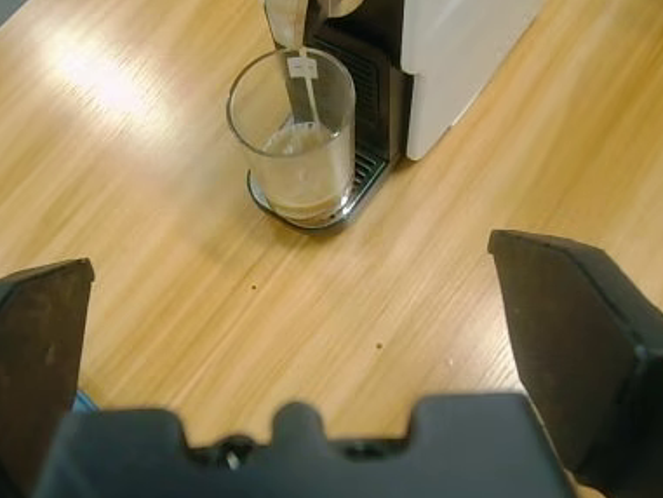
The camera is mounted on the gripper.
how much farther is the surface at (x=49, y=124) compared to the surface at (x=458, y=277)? Taking the surface at (x=458, y=277) as the reference, the surface at (x=49, y=124) is farther away by 0.081 m.
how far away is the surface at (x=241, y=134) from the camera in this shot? Relative to the camera, the surface at (x=241, y=134) sits at a depth of 0.296 m.
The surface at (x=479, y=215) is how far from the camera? From the look of it, the surface at (x=479, y=215) is 0.371 m from the camera.
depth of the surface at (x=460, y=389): The surface at (x=460, y=389) has a depth from the camera of 0.323 m.
